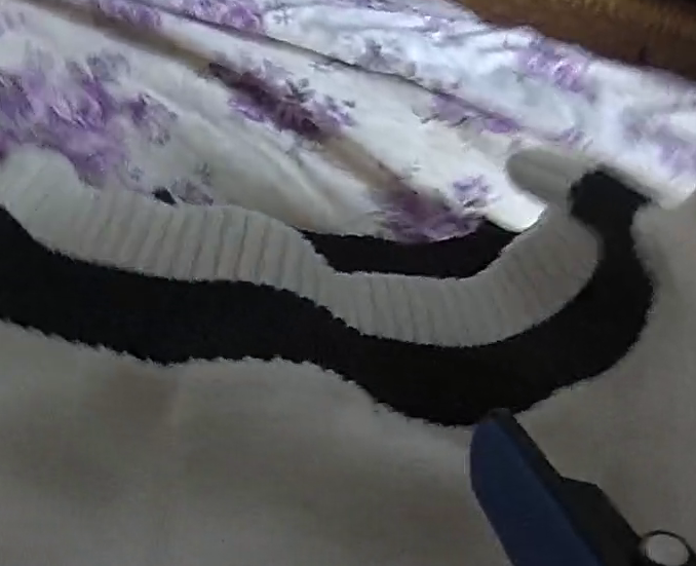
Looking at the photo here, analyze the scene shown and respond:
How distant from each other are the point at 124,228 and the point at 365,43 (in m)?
0.14

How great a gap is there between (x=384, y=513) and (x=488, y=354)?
2.22 inches

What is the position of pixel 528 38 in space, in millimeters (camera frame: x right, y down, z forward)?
(97, -122, 298)

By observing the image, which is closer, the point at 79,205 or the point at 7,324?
the point at 7,324

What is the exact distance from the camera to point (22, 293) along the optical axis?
5.95 inches

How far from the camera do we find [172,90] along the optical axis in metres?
0.23

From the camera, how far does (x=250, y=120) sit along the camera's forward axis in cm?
23.7

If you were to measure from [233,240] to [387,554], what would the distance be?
0.10 m

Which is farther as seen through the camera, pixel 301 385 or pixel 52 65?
pixel 52 65

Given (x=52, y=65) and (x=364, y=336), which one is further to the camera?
(x=52, y=65)

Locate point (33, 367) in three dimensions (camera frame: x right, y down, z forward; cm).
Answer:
(-7.9, 2.3, 14.5)

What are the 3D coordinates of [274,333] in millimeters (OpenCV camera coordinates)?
(-20, 14, 168)

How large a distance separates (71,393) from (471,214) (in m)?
0.16

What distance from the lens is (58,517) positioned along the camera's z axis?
4.94 inches

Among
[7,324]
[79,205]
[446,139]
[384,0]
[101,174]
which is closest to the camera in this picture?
[7,324]

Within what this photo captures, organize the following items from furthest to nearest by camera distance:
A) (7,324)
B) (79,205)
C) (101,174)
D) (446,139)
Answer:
(446,139), (101,174), (79,205), (7,324)

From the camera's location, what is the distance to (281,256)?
0.613 feet

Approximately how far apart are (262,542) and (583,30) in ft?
1.60

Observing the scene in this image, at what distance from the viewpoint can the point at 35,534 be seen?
121 mm

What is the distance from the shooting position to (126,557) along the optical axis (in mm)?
125

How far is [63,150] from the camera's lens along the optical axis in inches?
8.26

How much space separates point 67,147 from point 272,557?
163 mm

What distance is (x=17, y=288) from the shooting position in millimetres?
151
